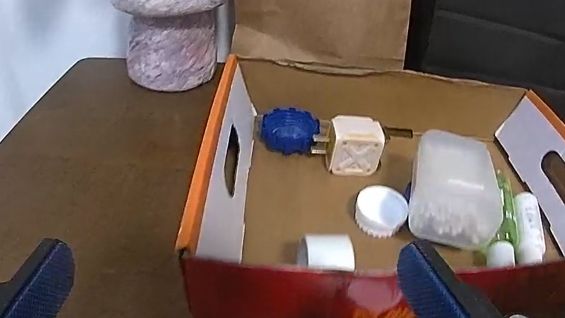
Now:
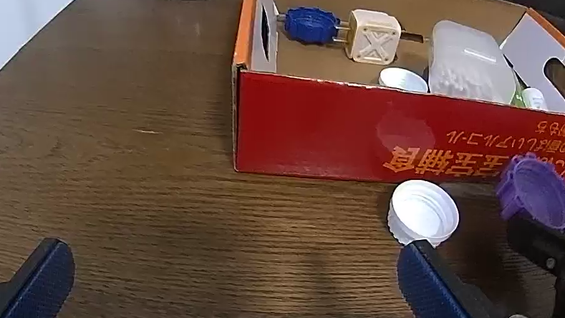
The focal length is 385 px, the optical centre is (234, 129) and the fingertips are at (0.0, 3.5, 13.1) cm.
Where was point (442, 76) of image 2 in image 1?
[423, 206]
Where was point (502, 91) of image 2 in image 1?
[487, 217]
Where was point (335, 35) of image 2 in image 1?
[313, 147]
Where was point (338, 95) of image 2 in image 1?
[288, 279]
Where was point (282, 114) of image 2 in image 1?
[230, 291]
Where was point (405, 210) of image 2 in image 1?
out of view
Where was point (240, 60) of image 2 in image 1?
[184, 239]
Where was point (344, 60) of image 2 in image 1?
[323, 174]
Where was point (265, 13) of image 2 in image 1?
[235, 130]
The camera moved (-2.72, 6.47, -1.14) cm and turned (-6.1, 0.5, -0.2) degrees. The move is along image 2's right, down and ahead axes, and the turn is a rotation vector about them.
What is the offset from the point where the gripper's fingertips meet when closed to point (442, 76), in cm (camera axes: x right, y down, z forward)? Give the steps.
In image 1: (423, 206)
Lens distortion: too large to triangulate
Depth: about 24.1 cm
Right of the camera: about 14.6 cm
Down from the camera: about -3.7 cm
From the fingertips = (right, down, depth) - fingertips = (14.6, -3.7, 24.1) - (0.0, 3.5, 13.1) = (14.6, -7.2, 11.0) cm
Would the fingertips close on that exact spot? no
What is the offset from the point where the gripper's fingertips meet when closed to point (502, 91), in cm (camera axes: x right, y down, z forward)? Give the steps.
In image 1: (487, 217)
Lens distortion: too large to triangulate
Depth: about 22.9 cm
Right of the camera: about 19.4 cm
Down from the camera: about -2.8 cm
From the fingertips = (right, down, depth) - fingertips = (19.4, -2.8, 22.9) - (0.0, 3.5, 13.1) = (19.4, -6.3, 9.8) cm
Would the fingertips close on that exact spot? no
